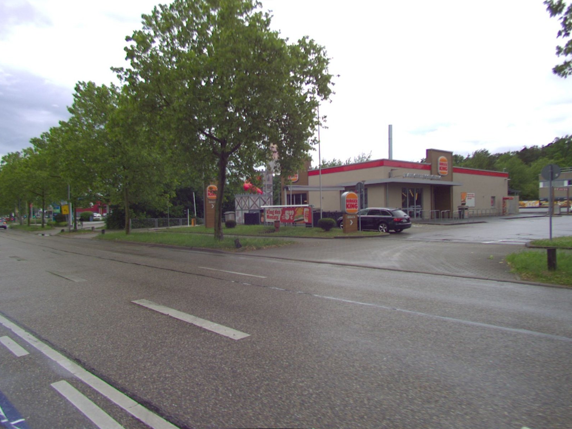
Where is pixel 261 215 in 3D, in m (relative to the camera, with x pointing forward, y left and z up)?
(32.73, 2.24, -0.11)

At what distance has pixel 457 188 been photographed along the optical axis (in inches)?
1489

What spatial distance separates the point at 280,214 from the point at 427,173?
17.0m

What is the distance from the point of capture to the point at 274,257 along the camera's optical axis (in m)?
13.7

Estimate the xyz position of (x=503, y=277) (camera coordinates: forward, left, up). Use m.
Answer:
(8.91, -5.27, -1.49)

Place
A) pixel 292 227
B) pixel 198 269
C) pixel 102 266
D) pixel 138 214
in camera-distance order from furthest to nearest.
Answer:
pixel 138 214, pixel 292 227, pixel 102 266, pixel 198 269

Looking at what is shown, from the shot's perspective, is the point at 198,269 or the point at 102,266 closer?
the point at 198,269

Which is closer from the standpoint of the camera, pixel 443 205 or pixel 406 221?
pixel 406 221

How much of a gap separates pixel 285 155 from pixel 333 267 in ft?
22.4

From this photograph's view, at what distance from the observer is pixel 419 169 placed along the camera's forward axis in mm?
33498

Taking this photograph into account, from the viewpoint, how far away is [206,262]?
40.8 feet

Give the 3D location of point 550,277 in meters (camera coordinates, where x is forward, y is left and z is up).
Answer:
(8.32, -5.96, -1.39)

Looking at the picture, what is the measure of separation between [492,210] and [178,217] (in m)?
37.2

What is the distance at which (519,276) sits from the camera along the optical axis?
8772 mm

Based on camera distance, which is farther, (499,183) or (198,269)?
(499,183)

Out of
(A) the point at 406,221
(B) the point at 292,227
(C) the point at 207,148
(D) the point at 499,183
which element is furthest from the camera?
(D) the point at 499,183

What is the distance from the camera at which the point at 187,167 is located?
20954 millimetres

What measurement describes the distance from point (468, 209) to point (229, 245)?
2862cm

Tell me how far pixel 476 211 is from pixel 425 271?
115 feet

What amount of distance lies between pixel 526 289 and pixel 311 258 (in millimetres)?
6873

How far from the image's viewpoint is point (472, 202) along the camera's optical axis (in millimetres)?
39931

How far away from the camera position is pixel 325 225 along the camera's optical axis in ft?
69.0

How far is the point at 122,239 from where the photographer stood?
24.8m
